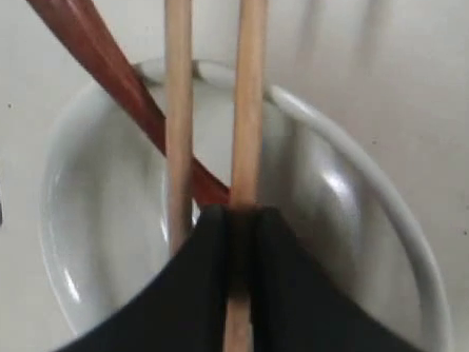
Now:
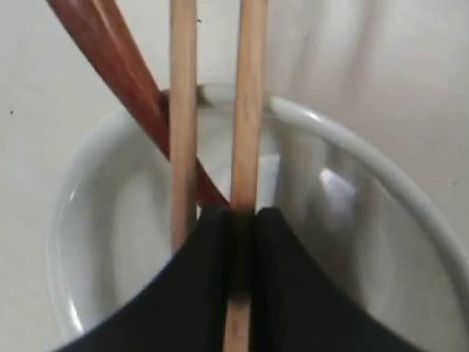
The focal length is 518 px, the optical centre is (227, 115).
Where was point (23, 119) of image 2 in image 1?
[21, 111]
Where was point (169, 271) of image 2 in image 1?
on the gripper
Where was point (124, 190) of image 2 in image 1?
[110, 170]
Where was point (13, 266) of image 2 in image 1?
[29, 252]
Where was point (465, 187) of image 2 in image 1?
[436, 138]
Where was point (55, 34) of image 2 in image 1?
[39, 26]
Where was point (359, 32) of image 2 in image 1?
out of view
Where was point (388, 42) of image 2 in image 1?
[348, 1]
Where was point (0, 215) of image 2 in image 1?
[11, 205]
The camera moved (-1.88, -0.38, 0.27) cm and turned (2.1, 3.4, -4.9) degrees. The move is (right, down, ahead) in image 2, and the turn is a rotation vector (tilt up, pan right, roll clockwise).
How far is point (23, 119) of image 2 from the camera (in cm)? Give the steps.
Same point in image 1: (21, 111)
Lens distortion: small
With the camera's turn undone = (21, 111) rotated by (-2.1, -3.4, 4.9) degrees = (-15, 111)
Shift in x = -15 − 23 = -38 px
Pixels from centre = -15 − 227 = -242 px
Depth = (focal length × move right − pixels from centre × move ahead) ÷ shift = (518 × (-1.88) − (-242) × 0.27) ÷ (-38) = (-973.84 − (-65.34)) ÷ (-38) = -908.5 ÷ (-38) = 23.9 cm
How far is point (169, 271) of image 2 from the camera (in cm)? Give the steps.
Same point in image 1: it moves with the camera, so can't triangulate
Depth ≈ 8.8 cm
